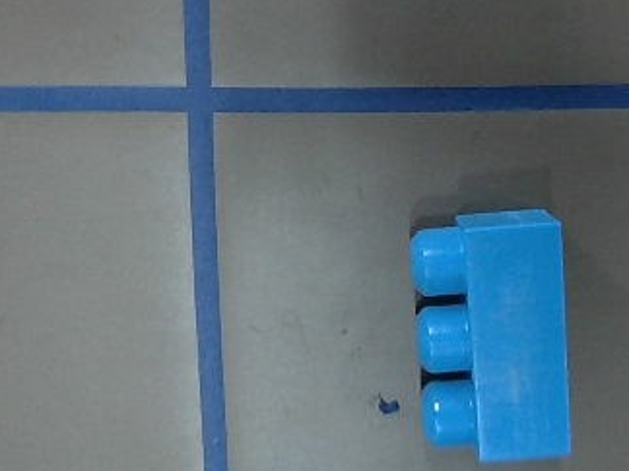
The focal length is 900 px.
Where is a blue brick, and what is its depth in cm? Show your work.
Pixel: (497, 260)
Edges: (483, 213), (501, 460)
Size in the image = √((501 − 483)² + (460 − 213)²) = 248 px
Actual size ≈ 9.8 cm
Distance from the camera = focal length × actual size ÷ size in the image = 900 × 9.8 ÷ 248 = 35.6 cm
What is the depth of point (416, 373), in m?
0.378
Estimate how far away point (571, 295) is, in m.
0.377
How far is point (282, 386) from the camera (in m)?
0.375
